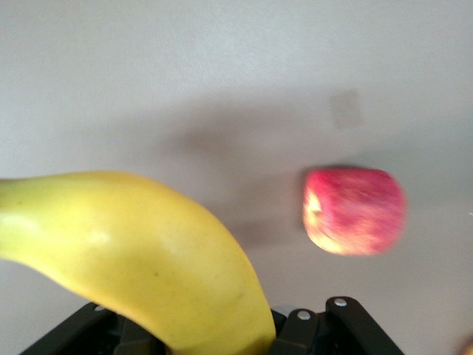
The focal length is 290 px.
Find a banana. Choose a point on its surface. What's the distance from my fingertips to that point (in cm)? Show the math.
Where the fingertips would meet: pixel (220, 289), depth: about 16.4 cm
Banana: pixel (117, 237), depth: about 7.4 cm
Forward = object depth - fingertip depth = 7.4 - 16.4 = -9.0 cm
Right of the fingertips: about -2.1 cm
Down from the fingertips: about -4.8 cm
Total distance = sqrt(forward^2 + right^2 + down^2) = sqrt((-9.0)^2 + (-2.1)^2 + (-4.8)^2) = 10.4 cm
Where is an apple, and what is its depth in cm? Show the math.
Location: (355, 206)
Edge pixels: (303, 211), (406, 211)
Span in pixels = 406 - 303 = 103 px
Physical span: about 7.2 cm
Distance from the camera = focal length * physical span / span in pixels = 290 * 7.2 / 103 = 20.3 cm
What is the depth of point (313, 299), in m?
0.281
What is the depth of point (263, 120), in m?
0.226
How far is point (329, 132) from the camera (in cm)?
23.1
